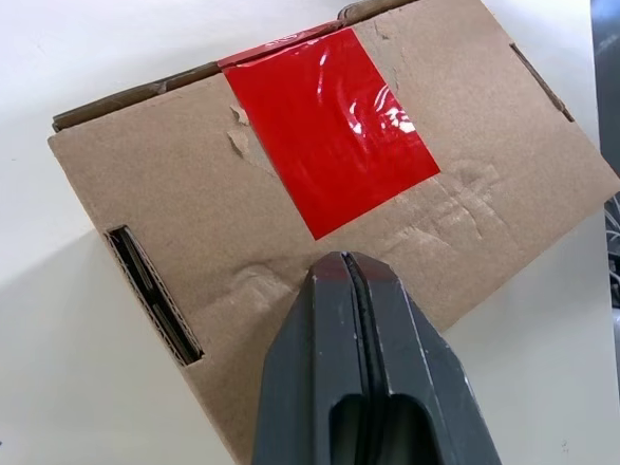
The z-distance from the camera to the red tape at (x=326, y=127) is one hundred seven millimetres.
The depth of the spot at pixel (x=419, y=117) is one hundred fifteen millimetres.
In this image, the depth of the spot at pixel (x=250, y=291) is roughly ninety-one millimetres.
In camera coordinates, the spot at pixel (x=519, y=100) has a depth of one hundred twenty-four millimetres.
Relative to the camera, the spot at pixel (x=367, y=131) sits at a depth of one hundred ten millimetres.
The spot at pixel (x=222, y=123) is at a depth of one hundred one millimetres.
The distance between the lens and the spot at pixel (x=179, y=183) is ninety-four millimetres.
